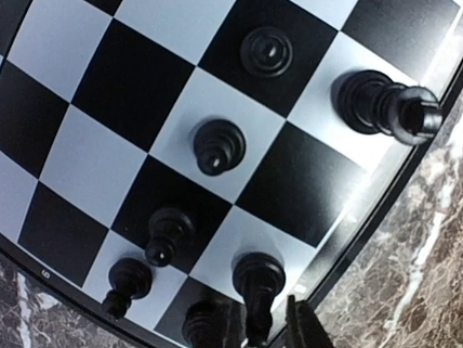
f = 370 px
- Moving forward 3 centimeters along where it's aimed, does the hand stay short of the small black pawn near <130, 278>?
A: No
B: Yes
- A
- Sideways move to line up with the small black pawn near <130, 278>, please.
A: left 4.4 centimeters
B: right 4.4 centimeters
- A
